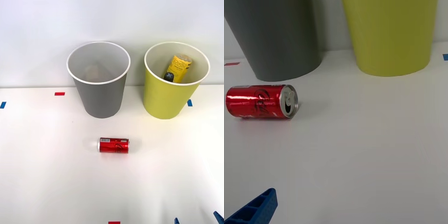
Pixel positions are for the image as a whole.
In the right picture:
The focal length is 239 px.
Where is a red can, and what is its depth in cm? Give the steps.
Position in the image: (260, 101)
Edges: (262, 85), (262, 118)
Size in pixels = 118 - 85 = 33 px
Real size ≈ 5.3 cm
Depth = focal length · real size / size in pixels = 239 · 5.3 / 33 = 38.4 cm
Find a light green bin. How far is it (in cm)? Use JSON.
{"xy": [390, 2], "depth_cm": 38.0}
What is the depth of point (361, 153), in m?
0.300
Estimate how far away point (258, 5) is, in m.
0.415
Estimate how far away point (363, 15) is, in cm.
40.6
